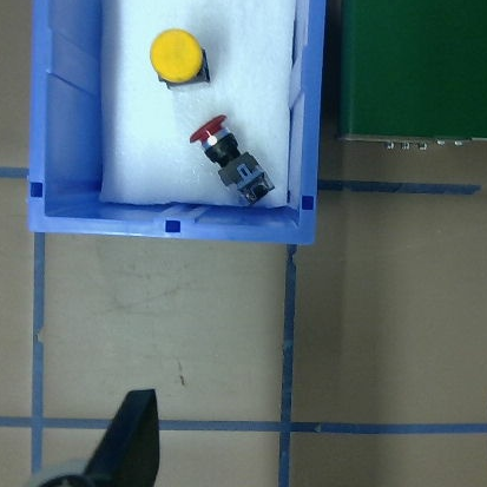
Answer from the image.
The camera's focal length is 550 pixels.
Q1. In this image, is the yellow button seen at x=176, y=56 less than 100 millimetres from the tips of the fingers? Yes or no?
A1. no

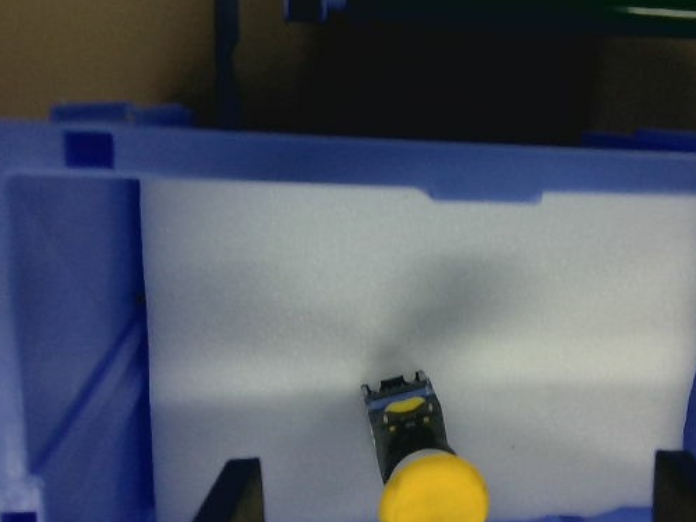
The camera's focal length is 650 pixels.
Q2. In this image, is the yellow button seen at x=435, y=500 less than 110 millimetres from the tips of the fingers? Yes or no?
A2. yes

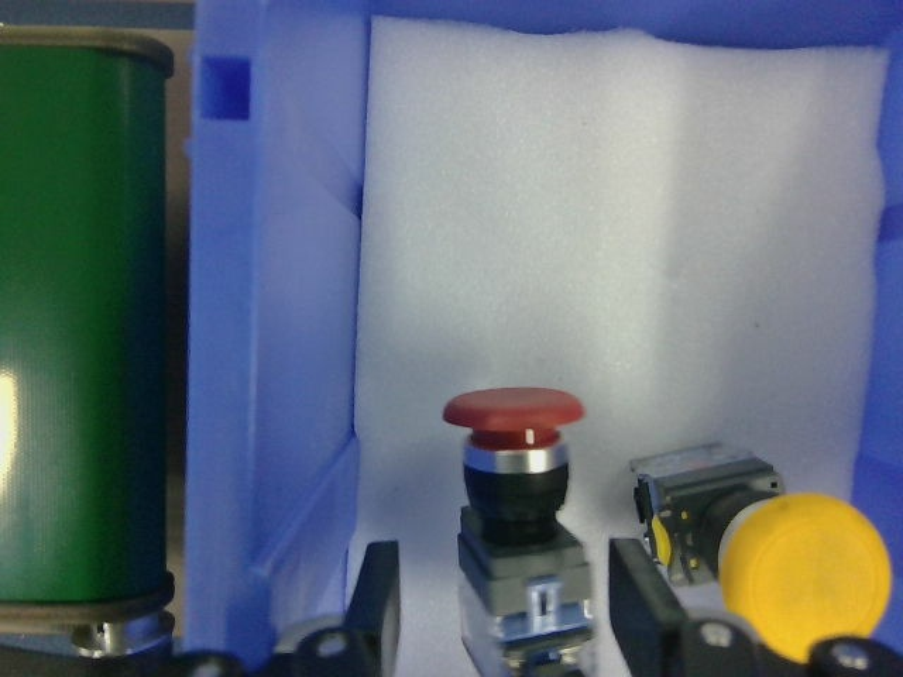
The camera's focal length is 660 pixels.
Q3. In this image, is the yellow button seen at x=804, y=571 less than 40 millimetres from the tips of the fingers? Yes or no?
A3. no

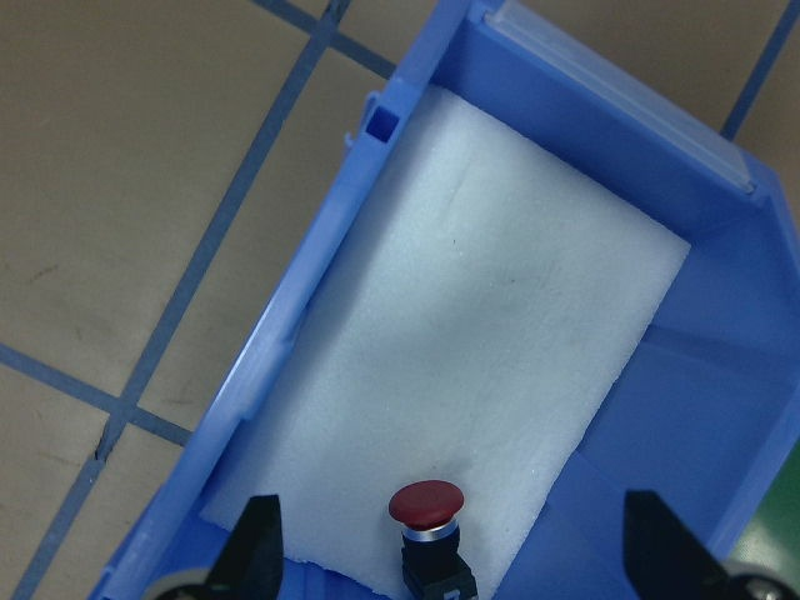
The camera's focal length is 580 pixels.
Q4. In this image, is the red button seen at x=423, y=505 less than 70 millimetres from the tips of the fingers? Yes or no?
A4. no

